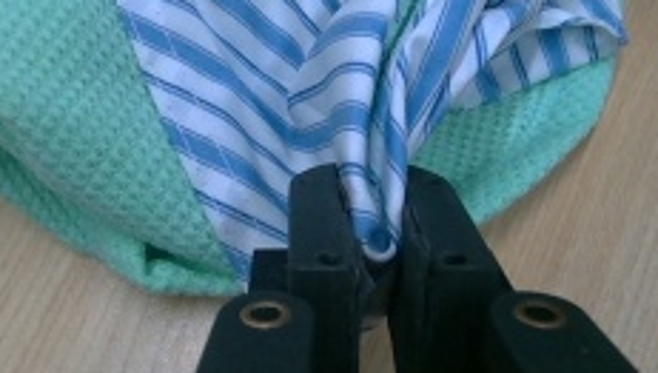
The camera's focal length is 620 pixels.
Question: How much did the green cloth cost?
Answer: I can't tell from the photo.

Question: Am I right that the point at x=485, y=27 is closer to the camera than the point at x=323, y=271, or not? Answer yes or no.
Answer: no

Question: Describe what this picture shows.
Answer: A black gripper is pinching a blue and white striped cloth that lies with a textured green cloth on a light wood-look surface.

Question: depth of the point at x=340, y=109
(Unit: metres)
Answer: 0.097 m

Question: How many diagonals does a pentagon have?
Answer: A pentagon has five diagonals.

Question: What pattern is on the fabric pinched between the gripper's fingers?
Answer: It has blue stripes on a white background.

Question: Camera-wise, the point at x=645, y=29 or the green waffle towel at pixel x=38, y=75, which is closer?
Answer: the green waffle towel at pixel x=38, y=75

